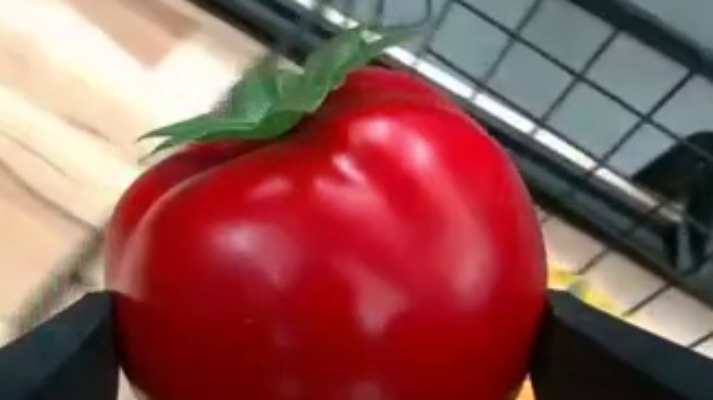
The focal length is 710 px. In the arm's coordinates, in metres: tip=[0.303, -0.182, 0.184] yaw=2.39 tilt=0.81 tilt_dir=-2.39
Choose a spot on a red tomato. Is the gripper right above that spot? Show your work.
Red tomato: pixel (331, 278)
Going straight down, the gripper lands at: (342, 330)
Gap right in the picture ~ -0.006 m
Gap up in the picture ~ -0.001 m
Picture right, in the arm's axes = (cos(yaw), sin(yaw)) = (cos(2.39), sin(2.39)) = (-0.731, 0.683)
Picture up, in the arm's axes = (-sin(yaw), cos(yaw)) = (-0.683, -0.731)
Move = gap right * picture right + gap up * picture up = -0.006 * (-0.731, 0.683) + (-0.001) * (-0.683, -0.731) = (0.005, -0.003) m
Goal = tip + move = (0.303, -0.182) + (0.005, -0.003) = (0.308, -0.185) m
Distance to move = sqrt(0.005**2 + (-0.003)**2) = 0.006 m
Lined up (within 0.02 m)? 0.006 < 0.02, so yes
